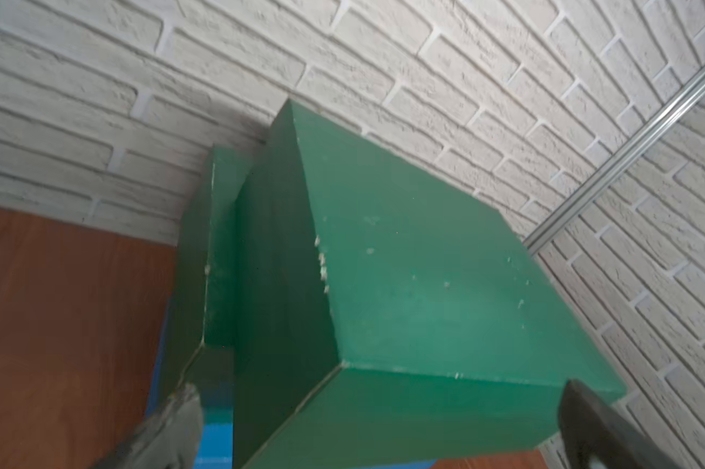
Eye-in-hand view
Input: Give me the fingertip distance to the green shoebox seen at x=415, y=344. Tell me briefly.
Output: The green shoebox seen at x=415, y=344 sits 11 cm from the gripper's fingertips.
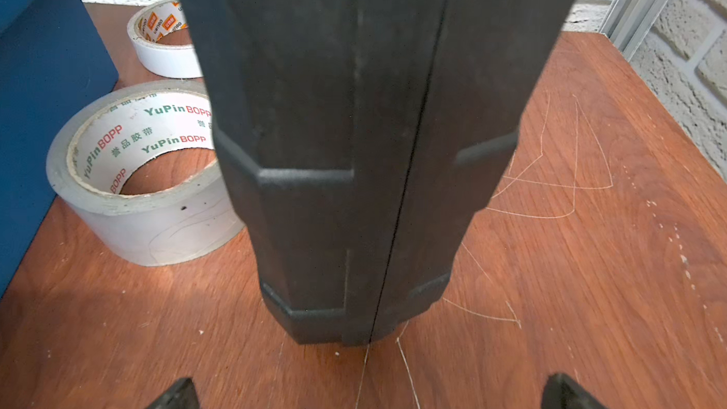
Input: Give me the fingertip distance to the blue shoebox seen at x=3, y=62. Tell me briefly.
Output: The blue shoebox seen at x=3, y=62 sits 23 cm from the gripper's fingertips.
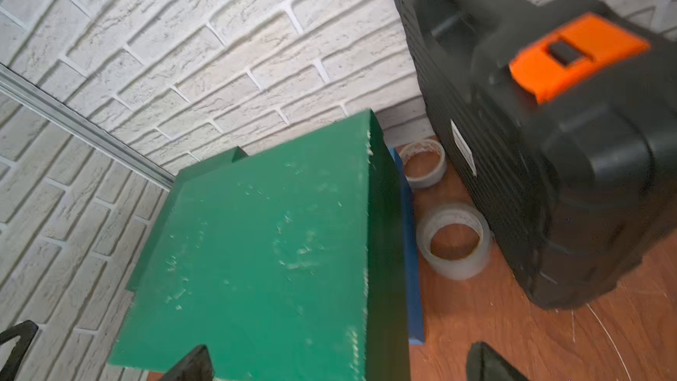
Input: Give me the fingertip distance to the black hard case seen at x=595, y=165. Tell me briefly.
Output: The black hard case seen at x=595, y=165 sits 14 cm from the gripper's fingertips.
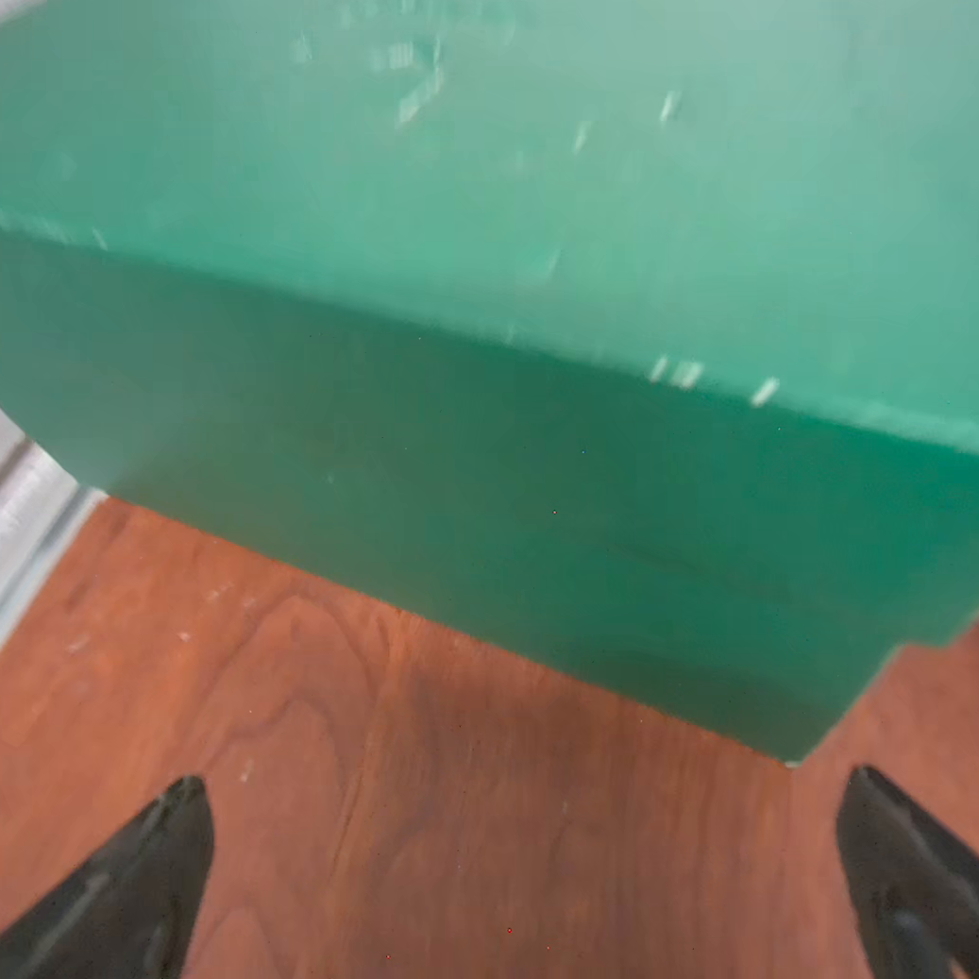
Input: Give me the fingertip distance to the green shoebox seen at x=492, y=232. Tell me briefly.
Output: The green shoebox seen at x=492, y=232 sits 8 cm from the gripper's fingertips.
